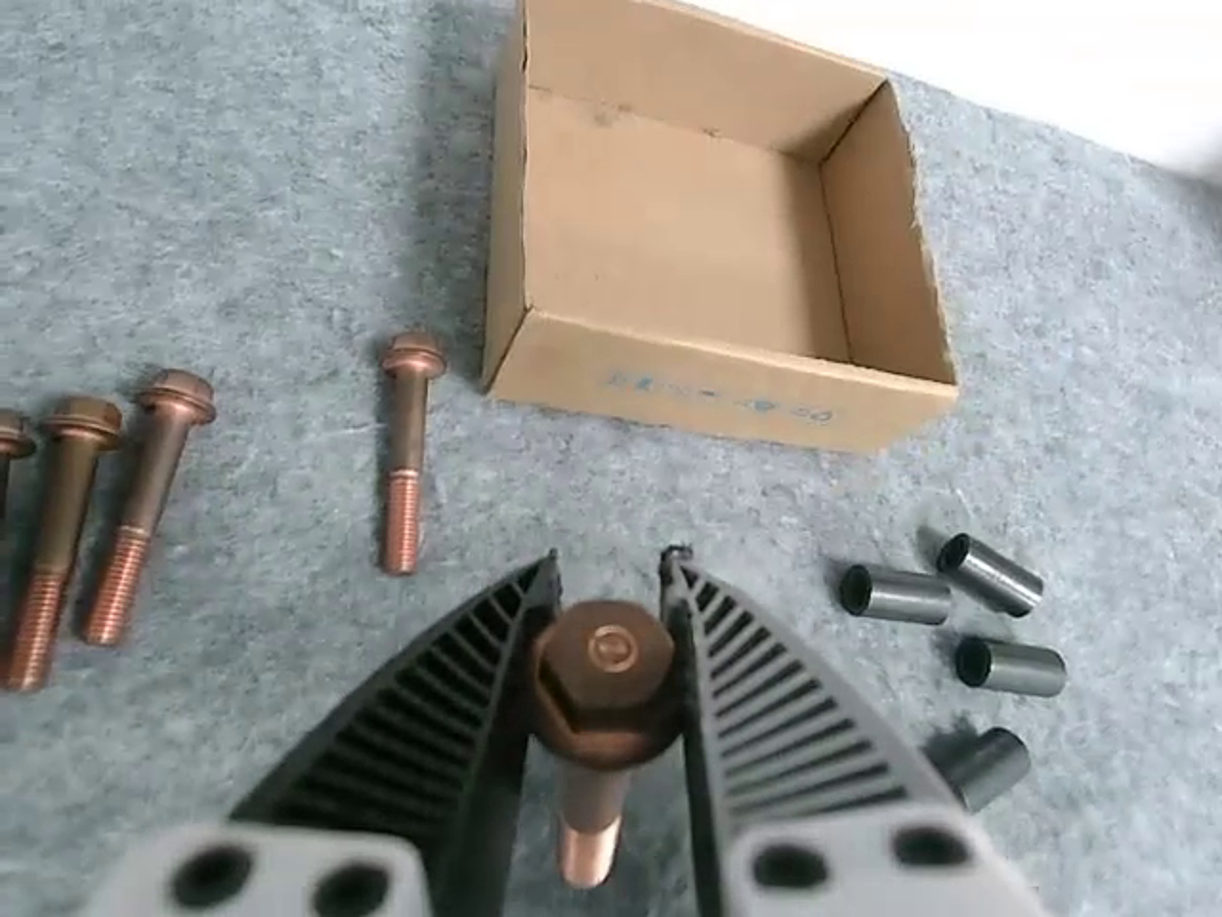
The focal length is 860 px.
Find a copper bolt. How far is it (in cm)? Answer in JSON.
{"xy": [86, 425], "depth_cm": 22.3}
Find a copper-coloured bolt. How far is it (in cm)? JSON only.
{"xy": [176, 402], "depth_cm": 23.6}
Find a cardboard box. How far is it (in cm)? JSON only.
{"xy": [711, 266], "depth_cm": 34.6}
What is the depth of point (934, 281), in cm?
31.7
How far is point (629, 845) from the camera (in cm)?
24.0
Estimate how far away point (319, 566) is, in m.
0.24
